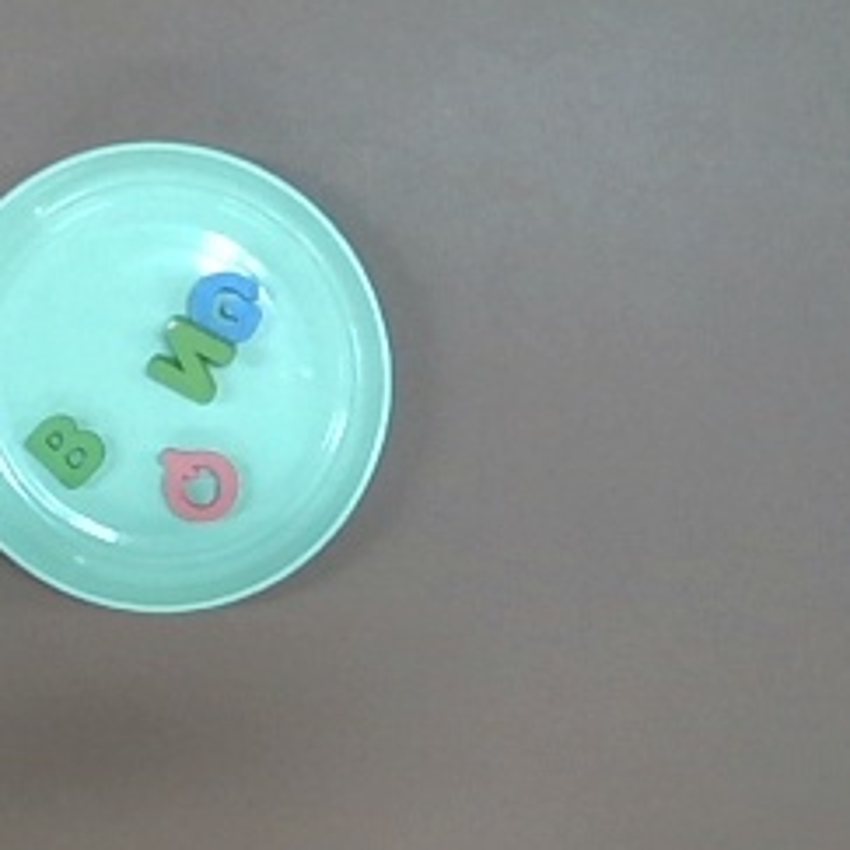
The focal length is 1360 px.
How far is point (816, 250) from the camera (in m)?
0.583
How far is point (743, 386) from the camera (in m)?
0.595
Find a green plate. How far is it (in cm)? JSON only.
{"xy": [159, 341], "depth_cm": 59.3}
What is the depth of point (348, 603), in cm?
61.7
